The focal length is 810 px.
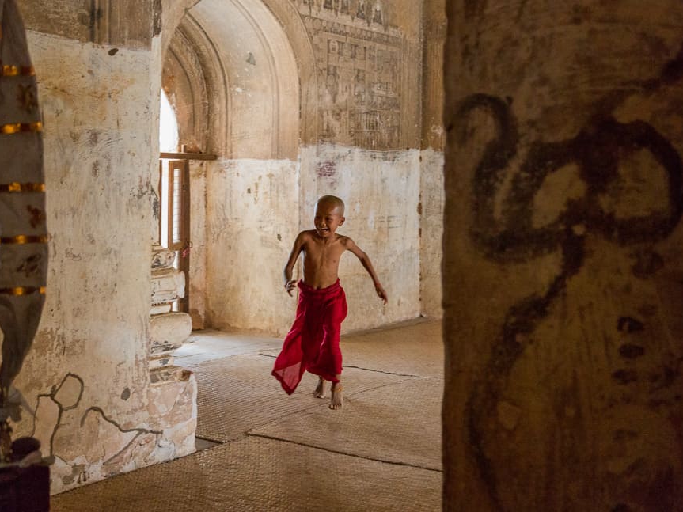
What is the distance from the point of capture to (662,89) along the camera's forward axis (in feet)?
4.95

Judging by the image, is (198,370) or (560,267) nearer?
(560,267)

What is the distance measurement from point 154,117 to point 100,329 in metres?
1.13

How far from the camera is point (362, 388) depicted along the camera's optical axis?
6.20 metres

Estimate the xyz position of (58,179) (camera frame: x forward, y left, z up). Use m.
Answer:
(3.81, 1.33, 0.36)

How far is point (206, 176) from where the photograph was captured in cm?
859

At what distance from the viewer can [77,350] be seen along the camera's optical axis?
3.92m

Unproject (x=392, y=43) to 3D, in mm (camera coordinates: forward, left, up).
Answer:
(8890, -554, 2318)

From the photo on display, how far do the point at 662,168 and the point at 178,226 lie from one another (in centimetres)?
735

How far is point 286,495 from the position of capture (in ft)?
12.9

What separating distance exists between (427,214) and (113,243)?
228 inches

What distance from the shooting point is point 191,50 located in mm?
8269

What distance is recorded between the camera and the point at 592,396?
59.8 inches

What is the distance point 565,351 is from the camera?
1.54 metres

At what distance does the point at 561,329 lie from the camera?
1.55 metres

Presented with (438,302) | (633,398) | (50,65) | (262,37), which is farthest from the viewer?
(438,302)

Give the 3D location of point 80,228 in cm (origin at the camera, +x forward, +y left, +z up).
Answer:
(390, 125, 13)

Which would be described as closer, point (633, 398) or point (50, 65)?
point (633, 398)

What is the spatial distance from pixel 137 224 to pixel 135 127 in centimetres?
49

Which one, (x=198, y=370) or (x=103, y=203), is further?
(x=198, y=370)

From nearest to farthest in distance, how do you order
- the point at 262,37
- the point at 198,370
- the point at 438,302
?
the point at 198,370, the point at 262,37, the point at 438,302

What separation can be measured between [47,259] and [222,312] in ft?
21.0

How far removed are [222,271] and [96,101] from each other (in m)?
4.69
